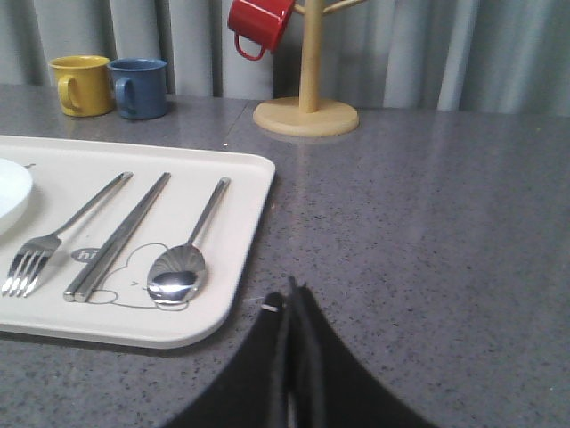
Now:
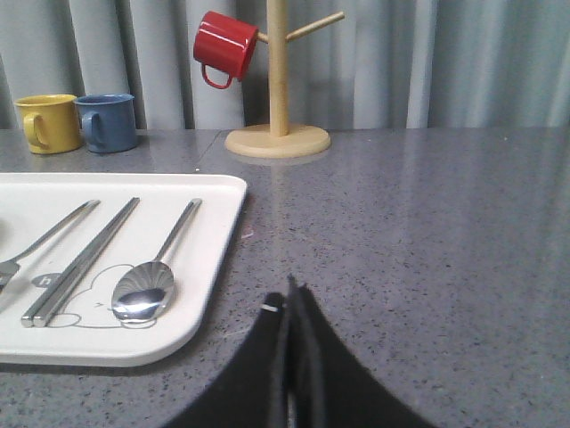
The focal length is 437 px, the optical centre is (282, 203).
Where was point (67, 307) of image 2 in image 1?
[105, 283]
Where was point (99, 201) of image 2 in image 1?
[132, 174]
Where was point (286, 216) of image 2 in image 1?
[312, 202]
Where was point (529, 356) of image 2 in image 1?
[540, 367]
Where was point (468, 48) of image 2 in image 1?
[510, 30]
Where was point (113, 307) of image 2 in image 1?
[148, 286]
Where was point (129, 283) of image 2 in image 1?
[163, 263]
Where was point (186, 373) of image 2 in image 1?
[215, 358]
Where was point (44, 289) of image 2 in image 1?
[84, 264]
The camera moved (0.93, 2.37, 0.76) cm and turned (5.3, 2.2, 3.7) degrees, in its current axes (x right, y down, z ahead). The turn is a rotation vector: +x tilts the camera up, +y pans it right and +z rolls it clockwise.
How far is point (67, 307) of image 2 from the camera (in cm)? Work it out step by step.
Match in image 1: (105, 283)
Lens distortion: small
Corrected for the turn = (105, 283) rotated by (-5.3, -2.2, -3.7) degrees = (88, 340)
Shift in y = 340 - 307 = 33 px
Pixels from centre = 340 - 203 = 137 px
Depth = (focal length * move down - pixels from centre * move ahead) / shift = (437 * 2.37 - 137 * 0.76) / 33 = (1035.69 - 104.12) / 33 = 931.57 / 33 = 28.2 cm
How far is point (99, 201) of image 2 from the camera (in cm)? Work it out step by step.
Match in image 1: (132, 174)
Lens distortion: small
Corrected for the turn = (132, 174) rotated by (-5.3, -2.2, -3.7) degrees = (113, 225)
Shift in y = 225 - 201 = 24 px
Pixels from centre = 225 - 203 = 22 px
Depth = (focal length * move down - pixels from centre * move ahead) / shift = (437 * 2.37 - 22 * 0.76) / 24 = (1035.69 - 16.72) / 24 = 1018.97 / 24 = 42.5 cm
